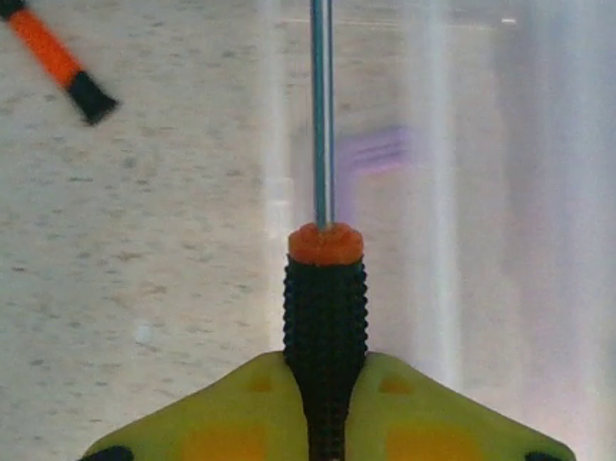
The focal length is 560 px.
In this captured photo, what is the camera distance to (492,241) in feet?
0.942

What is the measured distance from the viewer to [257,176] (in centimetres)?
24.5

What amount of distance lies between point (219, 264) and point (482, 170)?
14.1 centimetres

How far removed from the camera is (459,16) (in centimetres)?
27.0

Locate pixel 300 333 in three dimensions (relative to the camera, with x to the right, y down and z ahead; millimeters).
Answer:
(-1, 15, 81)

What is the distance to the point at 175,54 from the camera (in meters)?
0.229

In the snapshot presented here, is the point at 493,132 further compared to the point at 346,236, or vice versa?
the point at 493,132

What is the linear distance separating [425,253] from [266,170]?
0.294ft

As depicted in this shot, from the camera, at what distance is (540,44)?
28.8 cm

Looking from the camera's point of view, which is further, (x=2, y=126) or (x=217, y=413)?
(x=2, y=126)

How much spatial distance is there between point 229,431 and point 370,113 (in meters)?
0.207

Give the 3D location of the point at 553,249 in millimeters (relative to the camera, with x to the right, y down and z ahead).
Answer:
(134, 10, 301)

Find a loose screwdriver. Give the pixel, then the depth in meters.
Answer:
(5, 2), 0.200 meters

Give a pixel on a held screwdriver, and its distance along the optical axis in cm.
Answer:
[323,301], 8.0 cm

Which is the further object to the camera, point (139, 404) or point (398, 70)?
point (398, 70)

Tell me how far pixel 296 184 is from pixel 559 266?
6.17 inches

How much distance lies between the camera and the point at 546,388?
30.6 cm

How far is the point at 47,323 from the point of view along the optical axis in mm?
224

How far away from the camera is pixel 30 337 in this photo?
222mm

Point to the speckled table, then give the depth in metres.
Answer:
(76, 316), 0.227 metres
